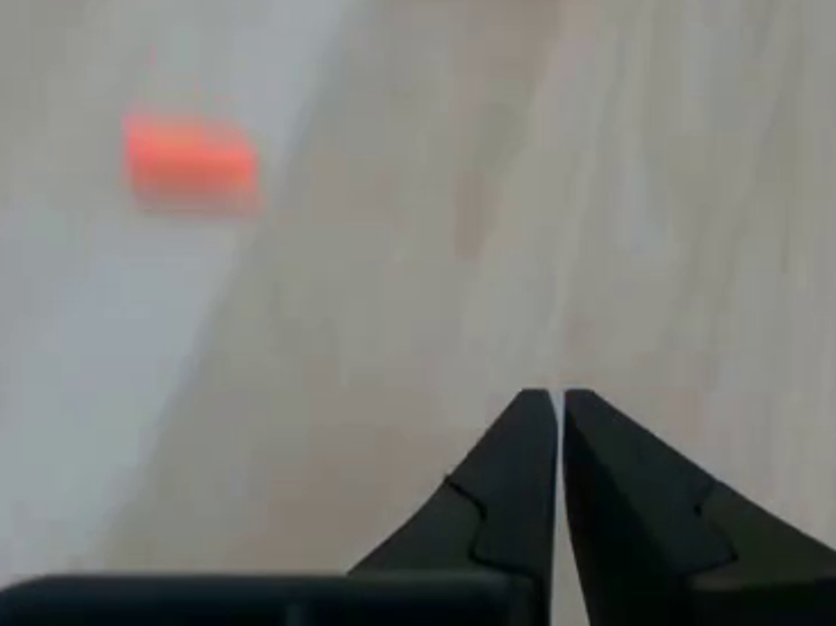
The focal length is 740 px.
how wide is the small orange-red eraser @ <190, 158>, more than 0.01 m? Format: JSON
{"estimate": true}
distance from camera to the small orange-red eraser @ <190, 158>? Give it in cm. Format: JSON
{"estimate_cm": 15}
